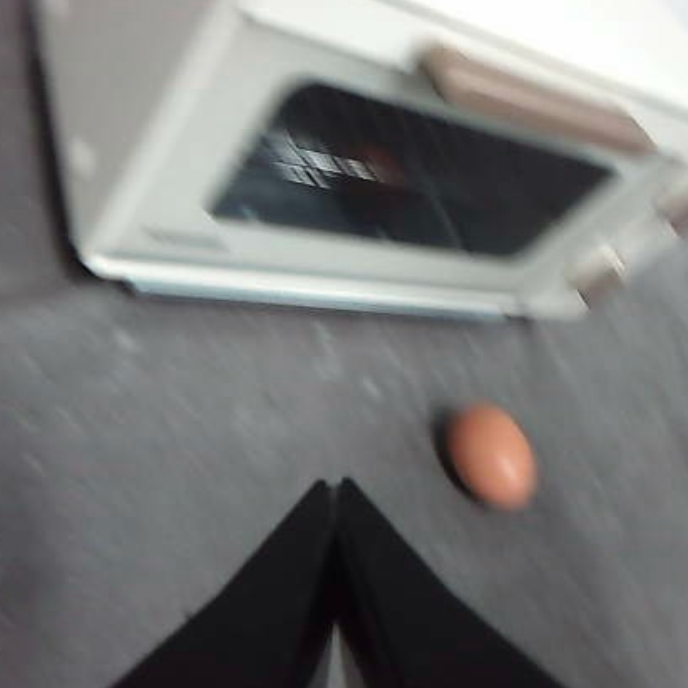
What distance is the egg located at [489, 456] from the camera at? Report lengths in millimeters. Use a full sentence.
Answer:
The range from the camera to the egg located at [489, 456] is 424 millimeters.
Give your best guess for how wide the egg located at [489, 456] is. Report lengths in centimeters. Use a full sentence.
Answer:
The egg located at [489, 456] has a width of 4.7 centimeters.
